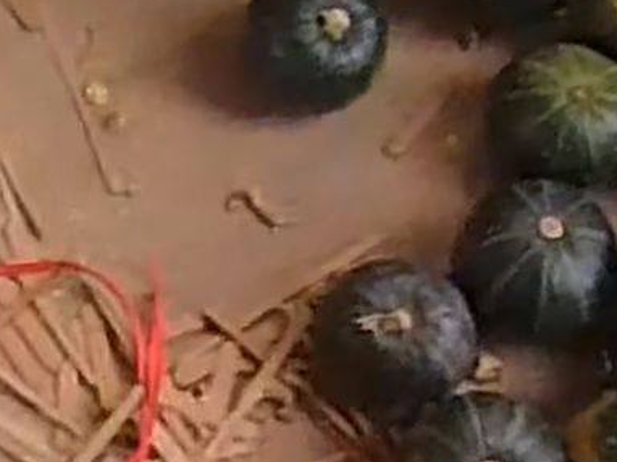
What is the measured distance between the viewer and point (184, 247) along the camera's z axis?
0.659m

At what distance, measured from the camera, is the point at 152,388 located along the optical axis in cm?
61.5

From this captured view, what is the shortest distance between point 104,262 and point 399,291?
164 mm

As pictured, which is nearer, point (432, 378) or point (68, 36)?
point (432, 378)

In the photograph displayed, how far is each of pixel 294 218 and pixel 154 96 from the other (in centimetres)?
11.2

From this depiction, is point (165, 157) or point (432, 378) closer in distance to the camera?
point (432, 378)

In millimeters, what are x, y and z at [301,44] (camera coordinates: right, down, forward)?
(-4, -102, 654)

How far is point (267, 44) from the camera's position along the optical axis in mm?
666

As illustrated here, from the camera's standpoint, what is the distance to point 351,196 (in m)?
0.682

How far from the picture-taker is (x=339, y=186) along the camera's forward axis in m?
0.683

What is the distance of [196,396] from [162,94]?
18.0 centimetres

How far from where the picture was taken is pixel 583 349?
0.628 meters

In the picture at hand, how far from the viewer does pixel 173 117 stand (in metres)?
0.689

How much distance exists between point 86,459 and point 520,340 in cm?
22.7

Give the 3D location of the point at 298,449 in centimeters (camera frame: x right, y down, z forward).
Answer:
(-0.6, 11.3, 63.2)

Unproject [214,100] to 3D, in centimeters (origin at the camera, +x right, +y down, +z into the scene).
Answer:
(-5.4, -7.5, 69.0)

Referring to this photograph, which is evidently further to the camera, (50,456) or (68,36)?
(68,36)

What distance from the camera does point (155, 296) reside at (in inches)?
25.50

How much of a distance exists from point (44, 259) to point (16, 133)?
8.0 cm

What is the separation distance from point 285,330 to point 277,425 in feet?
0.162

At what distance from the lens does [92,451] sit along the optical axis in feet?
2.012
